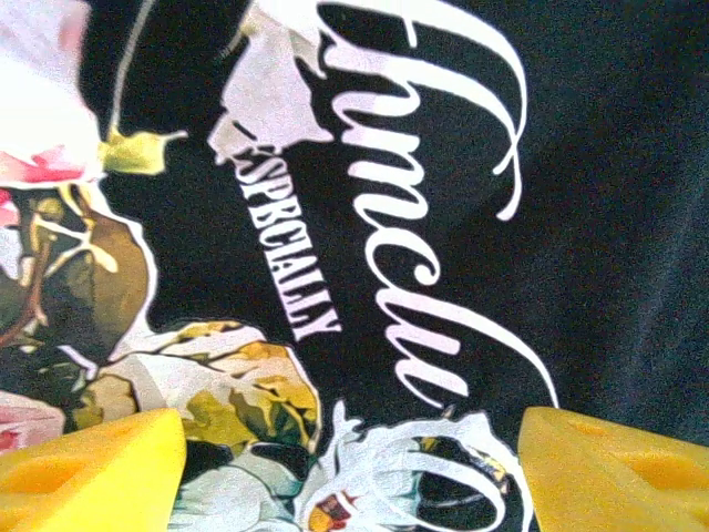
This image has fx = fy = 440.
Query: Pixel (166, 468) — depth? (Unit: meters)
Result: 0.086 meters
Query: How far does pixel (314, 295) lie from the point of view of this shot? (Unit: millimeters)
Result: 95 millimeters
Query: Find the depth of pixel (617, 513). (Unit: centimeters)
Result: 6.2 centimeters
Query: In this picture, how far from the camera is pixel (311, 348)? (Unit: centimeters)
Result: 9.6 centimeters
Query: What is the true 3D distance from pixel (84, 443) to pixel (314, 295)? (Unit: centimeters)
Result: 5.0 centimeters
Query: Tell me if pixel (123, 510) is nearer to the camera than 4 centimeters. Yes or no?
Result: no
